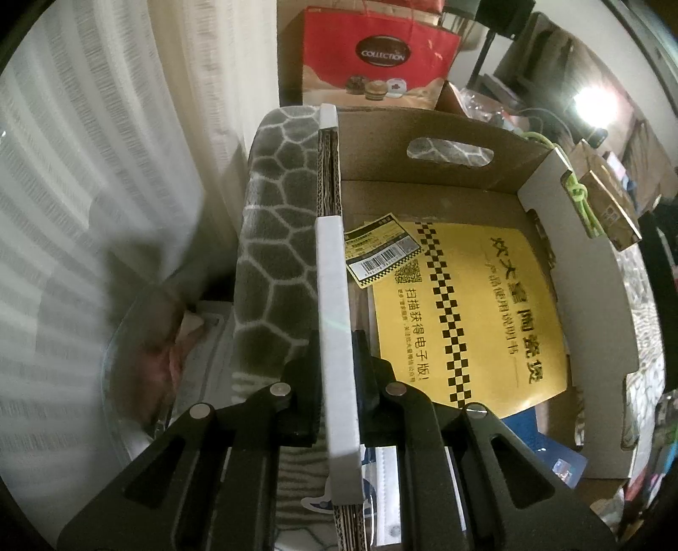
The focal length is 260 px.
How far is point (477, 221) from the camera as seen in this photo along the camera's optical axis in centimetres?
18.1

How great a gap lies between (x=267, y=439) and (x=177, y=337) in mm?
426

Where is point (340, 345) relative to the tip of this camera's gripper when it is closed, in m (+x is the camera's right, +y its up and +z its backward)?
(0.001, 0.014, 0.058)

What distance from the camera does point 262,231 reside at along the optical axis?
0.156 metres

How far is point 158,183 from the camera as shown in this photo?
22.1 cm

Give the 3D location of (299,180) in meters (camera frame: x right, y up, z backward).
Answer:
(-0.025, 0.063, -0.170)

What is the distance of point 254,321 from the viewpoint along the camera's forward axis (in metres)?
0.137

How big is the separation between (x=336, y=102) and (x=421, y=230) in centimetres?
48.0

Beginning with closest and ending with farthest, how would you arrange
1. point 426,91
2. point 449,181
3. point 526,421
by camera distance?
point 526,421, point 449,181, point 426,91

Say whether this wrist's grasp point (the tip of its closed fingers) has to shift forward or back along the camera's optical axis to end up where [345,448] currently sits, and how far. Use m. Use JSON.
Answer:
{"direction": "back", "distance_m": 0.071}

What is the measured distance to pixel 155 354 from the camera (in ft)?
1.072

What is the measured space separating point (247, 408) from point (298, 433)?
0.017 m

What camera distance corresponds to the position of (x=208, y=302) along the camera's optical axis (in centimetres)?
43.2

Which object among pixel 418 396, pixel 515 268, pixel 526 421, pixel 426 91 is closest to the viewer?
pixel 418 396

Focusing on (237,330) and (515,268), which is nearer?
(237,330)

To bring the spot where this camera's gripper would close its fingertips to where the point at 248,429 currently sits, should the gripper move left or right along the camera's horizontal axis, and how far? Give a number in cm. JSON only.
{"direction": "left", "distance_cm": 2.3}

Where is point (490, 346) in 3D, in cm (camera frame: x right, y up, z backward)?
(9.3, -4.4, -13.4)

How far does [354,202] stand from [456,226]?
77 mm

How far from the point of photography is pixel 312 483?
96mm

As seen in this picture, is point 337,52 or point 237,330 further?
point 337,52

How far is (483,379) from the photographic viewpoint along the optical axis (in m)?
0.125

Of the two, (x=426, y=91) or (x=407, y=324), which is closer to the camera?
(x=407, y=324)

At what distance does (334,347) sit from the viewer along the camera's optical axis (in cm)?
7.2

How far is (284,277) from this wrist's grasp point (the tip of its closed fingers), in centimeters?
4.5

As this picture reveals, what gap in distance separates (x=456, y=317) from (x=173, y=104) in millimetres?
290

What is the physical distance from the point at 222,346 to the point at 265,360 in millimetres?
319

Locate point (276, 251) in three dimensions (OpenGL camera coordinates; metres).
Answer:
(-0.035, 0.012, -0.151)
